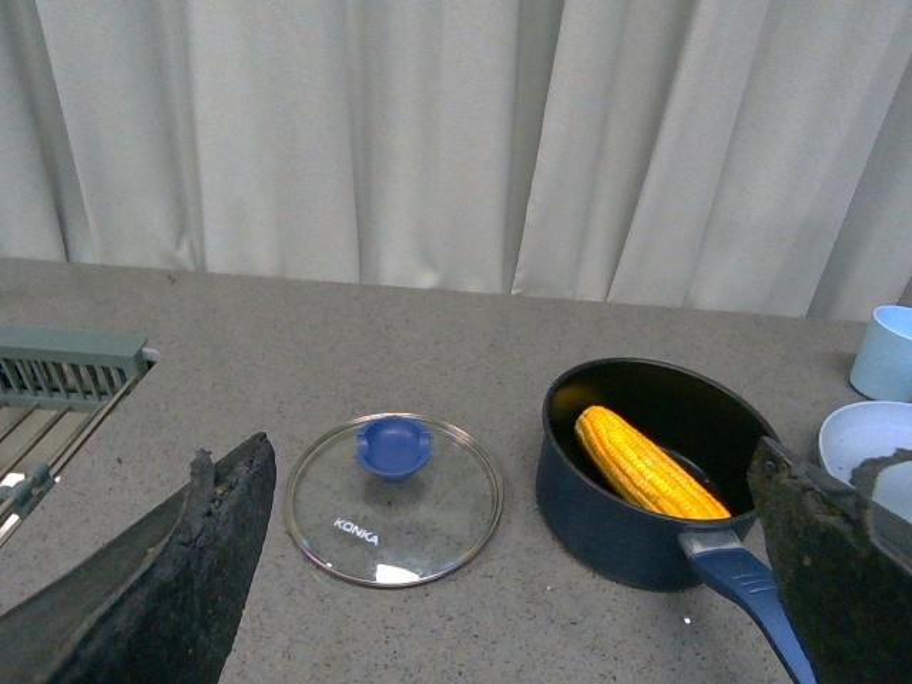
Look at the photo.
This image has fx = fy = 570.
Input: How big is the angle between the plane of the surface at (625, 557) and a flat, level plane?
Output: About 84°
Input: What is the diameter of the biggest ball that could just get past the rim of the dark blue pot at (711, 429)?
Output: About 15.6 cm
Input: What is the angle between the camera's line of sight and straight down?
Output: About 57°
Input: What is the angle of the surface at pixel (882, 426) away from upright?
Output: About 52°
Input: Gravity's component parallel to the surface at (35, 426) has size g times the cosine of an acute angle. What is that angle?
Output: About 82°
